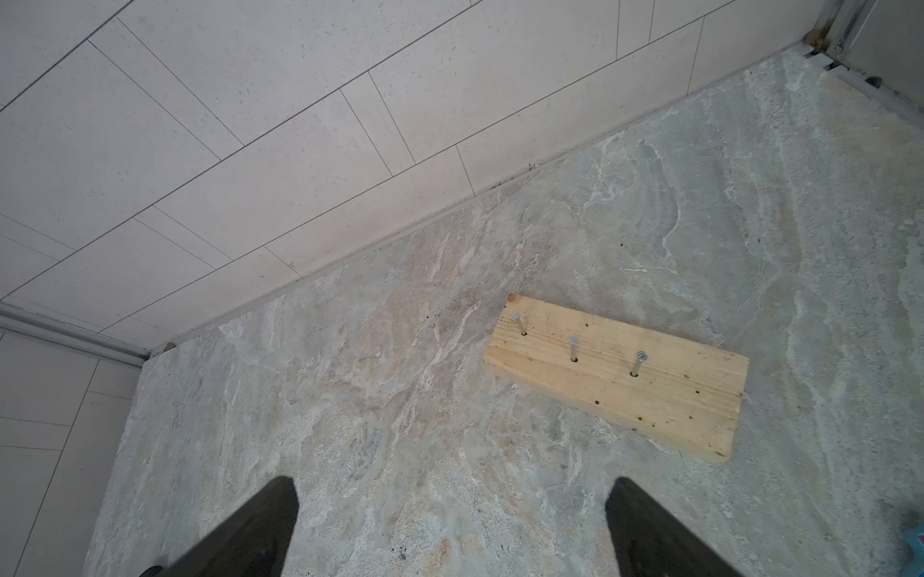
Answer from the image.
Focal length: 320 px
**Question:** I'm curious how wide the wooden block is. (Unit: inches) Round it.
**Answer:** 3

